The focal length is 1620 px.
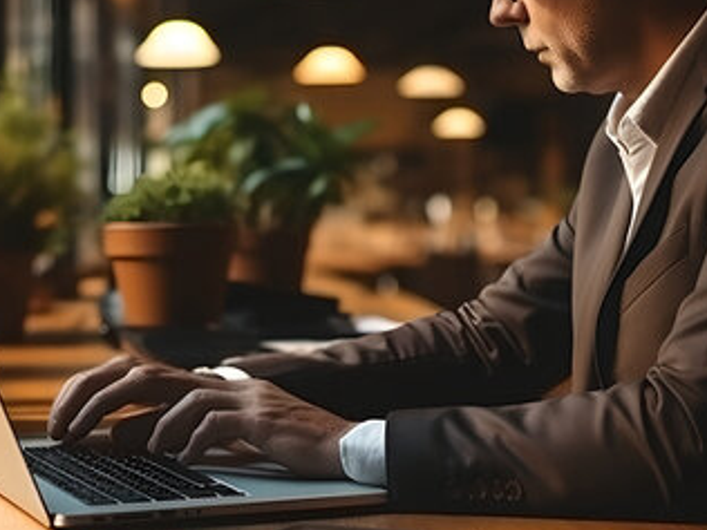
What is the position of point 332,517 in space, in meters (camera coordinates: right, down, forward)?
(-0.02, 0.22, 1.40)

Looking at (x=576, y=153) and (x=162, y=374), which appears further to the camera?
(x=576, y=153)

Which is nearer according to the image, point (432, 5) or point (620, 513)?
point (620, 513)

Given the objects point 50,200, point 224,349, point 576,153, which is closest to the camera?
point 224,349

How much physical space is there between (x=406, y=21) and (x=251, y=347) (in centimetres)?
2138

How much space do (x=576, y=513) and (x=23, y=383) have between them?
1285 millimetres

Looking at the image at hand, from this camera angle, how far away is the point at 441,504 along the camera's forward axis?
4.67 feet

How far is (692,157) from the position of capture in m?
1.71

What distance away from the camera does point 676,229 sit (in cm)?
170

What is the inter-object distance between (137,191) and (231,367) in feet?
3.07

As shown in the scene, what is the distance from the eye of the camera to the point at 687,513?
1.41 meters

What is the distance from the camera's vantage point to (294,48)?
80.8 ft

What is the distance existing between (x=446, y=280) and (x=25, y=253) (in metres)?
5.87

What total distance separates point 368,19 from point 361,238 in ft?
26.5

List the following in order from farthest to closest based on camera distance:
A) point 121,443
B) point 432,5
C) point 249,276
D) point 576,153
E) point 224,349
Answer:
point 432,5 → point 576,153 → point 249,276 → point 224,349 → point 121,443

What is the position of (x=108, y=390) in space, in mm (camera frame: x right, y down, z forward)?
(-252, 129, 1662)

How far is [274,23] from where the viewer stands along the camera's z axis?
23.4 metres

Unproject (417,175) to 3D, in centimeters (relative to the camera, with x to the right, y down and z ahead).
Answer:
(109, -153, 2775)

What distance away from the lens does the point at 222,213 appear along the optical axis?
3048mm

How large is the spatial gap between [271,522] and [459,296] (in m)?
7.16

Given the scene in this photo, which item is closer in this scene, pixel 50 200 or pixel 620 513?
pixel 620 513

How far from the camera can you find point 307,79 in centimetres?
874

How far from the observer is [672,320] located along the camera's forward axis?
172cm
